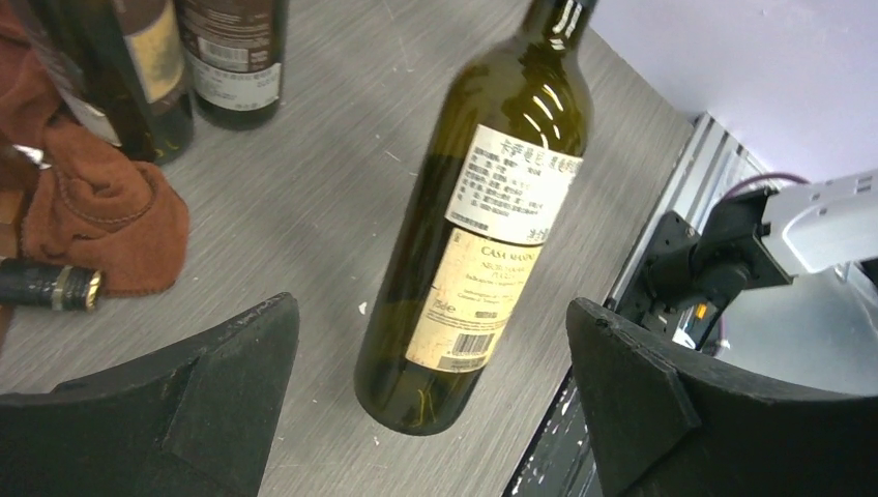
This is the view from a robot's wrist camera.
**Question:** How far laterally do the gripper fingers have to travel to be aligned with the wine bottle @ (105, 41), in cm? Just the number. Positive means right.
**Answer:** -17.4

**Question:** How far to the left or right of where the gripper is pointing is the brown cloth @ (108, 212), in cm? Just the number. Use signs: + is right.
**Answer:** -22.4

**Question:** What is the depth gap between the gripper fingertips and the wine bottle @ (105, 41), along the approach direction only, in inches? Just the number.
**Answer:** 6.0

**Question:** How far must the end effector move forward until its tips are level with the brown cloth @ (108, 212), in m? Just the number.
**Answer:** 0.133

